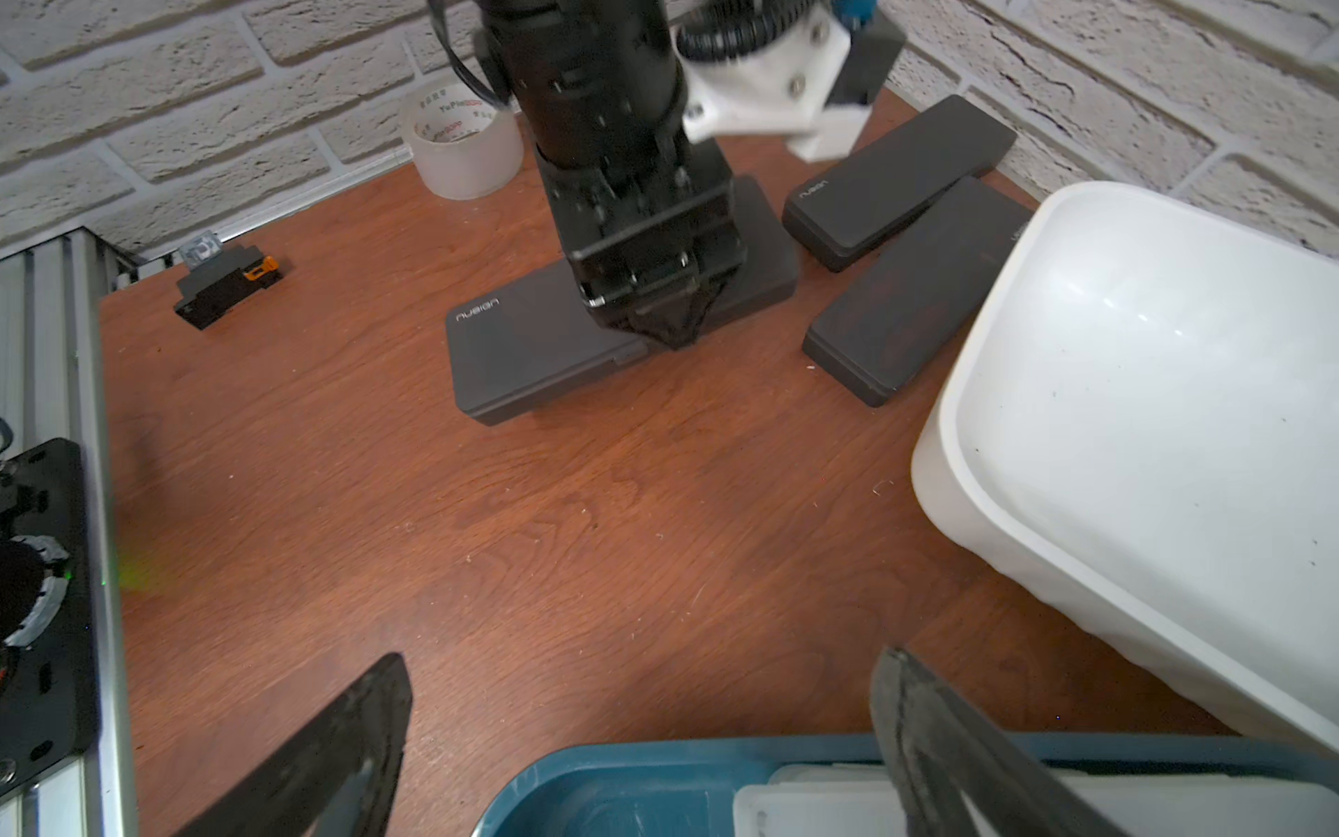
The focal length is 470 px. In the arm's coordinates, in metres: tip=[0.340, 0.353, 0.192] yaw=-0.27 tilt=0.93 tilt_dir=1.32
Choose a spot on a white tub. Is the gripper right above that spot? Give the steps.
White tub: pixel (976, 434)
Where the gripper would land: (654, 670)
Offset right in the image ~ 0.204 m
Offset up in the image ~ 0.127 m
Image right, in the arm's axes = (cos(yaw), sin(yaw)) = (cos(-0.27), sin(-0.27)) = (0.964, -0.267)
Image up, in the arm's axes = (-sin(yaw), cos(yaw)) = (0.267, 0.964)
Move = offset right * image right + offset up * image up = 0.204 * (0.964, -0.267) + 0.127 * (0.267, 0.964) = (0.231, 0.068) m
Target = tip + move = (0.340, 0.353) + (0.231, 0.068) = (0.571, 0.421) m
Length of the move = sqrt(0.231**2 + 0.068**2) = 0.241 m
Lined up (within 0.02 m)? 0.241 >= 0.02, so no
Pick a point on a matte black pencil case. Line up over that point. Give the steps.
Matte black pencil case: pixel (520, 355)
Where the gripper would land: (654, 670)
Offset right in the image ~ -0.077 m
Offset up in the image ~ 0.150 m
Image right, in the arm's axes = (cos(yaw), sin(yaw)) = (cos(-0.27), sin(-0.27)) = (0.964, -0.267)
Image up, in the arm's axes = (-sin(yaw), cos(yaw)) = (0.267, 0.964)
Move = offset right * image right + offset up * image up = -0.077 * (0.964, -0.267) + 0.150 * (0.267, 0.964) = (-0.034, 0.165) m
Target = tip + move = (0.340, 0.353) + (-0.034, 0.165) = (0.306, 0.518) m
Length of the move = sqrt((-0.034)**2 + 0.165**2) = 0.168 m
Lined up before the move (within 0.02 m)? 0.168 >= 0.02, so no
